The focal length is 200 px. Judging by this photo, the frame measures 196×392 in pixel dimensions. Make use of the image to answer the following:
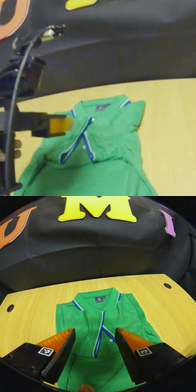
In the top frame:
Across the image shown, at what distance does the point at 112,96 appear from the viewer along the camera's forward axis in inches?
26.06

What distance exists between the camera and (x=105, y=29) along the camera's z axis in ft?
2.090

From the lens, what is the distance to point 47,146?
19.95 inches

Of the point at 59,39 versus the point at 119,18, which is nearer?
the point at 119,18

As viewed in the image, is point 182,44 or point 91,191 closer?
point 91,191

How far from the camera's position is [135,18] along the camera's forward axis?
1.942 feet

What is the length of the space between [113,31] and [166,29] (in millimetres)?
165

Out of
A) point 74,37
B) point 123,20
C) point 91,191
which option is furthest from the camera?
point 74,37

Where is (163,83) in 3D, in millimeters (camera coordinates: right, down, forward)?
(220, -57, 659)

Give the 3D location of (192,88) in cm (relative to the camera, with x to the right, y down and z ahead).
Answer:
(29.3, -4.0, 58.5)

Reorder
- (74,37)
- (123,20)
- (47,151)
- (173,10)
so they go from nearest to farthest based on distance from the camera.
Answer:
(47,151) → (173,10) → (123,20) → (74,37)

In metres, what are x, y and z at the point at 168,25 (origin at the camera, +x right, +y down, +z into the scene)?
(0.183, -0.266, 0.573)

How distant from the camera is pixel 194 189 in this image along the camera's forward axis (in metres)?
0.261

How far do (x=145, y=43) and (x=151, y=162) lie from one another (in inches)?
17.44

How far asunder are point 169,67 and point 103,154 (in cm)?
42.4

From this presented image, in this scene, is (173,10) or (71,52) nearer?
(173,10)

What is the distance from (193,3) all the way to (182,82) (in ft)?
1.029

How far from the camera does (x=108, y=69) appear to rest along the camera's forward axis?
0.715 m

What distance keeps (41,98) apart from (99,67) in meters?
0.292

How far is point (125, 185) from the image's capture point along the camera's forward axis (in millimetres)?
314

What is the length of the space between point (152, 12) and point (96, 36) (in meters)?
0.194

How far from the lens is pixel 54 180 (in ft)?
1.266

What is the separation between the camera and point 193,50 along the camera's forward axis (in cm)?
59.4
